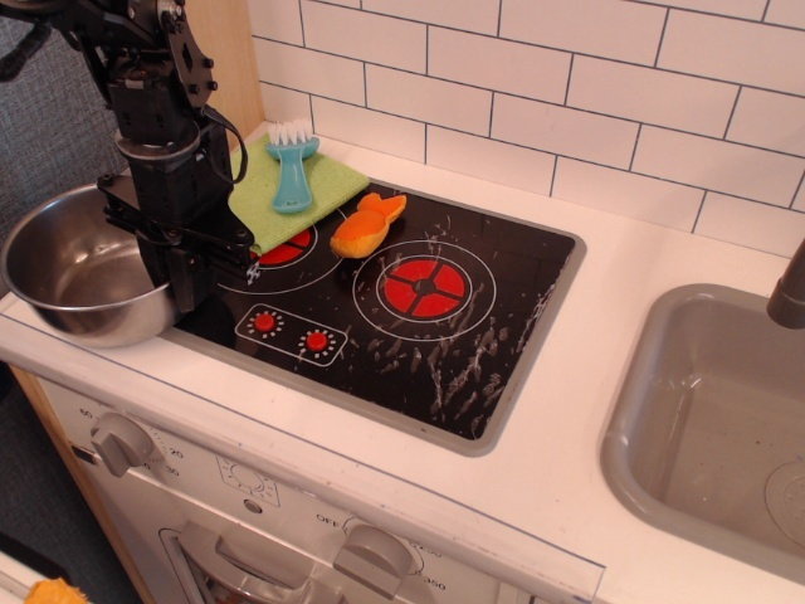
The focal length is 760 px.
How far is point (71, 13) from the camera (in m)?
0.283
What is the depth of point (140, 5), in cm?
30.6
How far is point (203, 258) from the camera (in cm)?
41.1
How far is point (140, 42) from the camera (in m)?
0.318
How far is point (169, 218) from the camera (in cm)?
39.6
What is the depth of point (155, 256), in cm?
42.1
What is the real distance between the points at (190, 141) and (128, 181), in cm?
7.2
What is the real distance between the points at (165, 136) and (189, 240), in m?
0.064
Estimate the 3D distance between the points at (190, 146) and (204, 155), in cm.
2.0
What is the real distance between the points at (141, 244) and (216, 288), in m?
0.051
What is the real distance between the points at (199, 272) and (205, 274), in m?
0.006
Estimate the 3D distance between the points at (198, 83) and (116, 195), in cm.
8.9
